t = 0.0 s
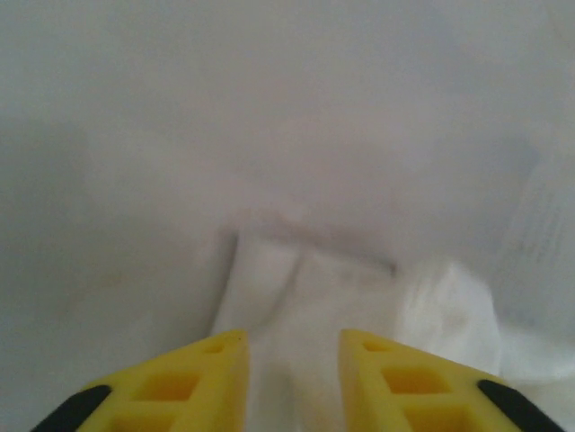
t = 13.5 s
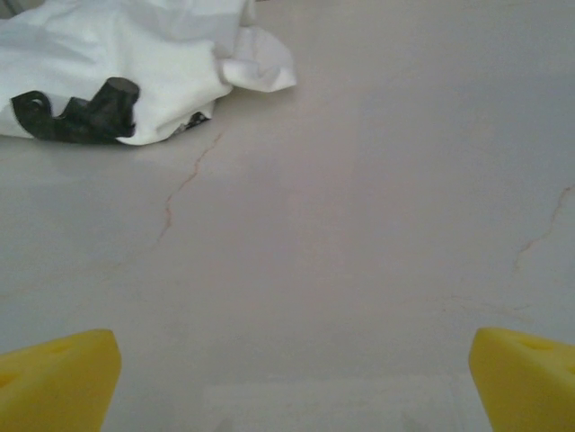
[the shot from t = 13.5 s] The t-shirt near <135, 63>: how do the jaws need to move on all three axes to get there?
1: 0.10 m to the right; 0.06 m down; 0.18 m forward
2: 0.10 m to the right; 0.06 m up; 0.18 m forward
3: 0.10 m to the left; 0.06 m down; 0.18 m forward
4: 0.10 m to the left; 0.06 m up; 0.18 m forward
4
